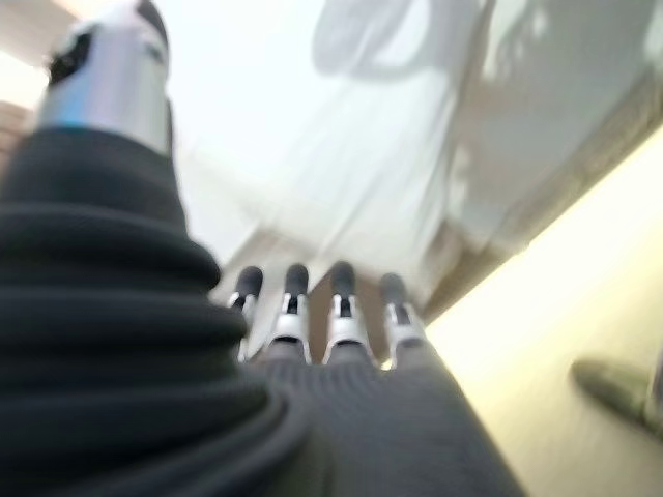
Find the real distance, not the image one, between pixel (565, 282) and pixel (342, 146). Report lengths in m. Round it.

0.45 m

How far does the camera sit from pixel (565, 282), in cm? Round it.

51 cm

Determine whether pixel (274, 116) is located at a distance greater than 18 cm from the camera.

Yes

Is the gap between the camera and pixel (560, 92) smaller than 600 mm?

Yes

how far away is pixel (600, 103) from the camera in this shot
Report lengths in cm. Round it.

33 cm

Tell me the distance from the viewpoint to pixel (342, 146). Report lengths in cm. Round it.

38 cm

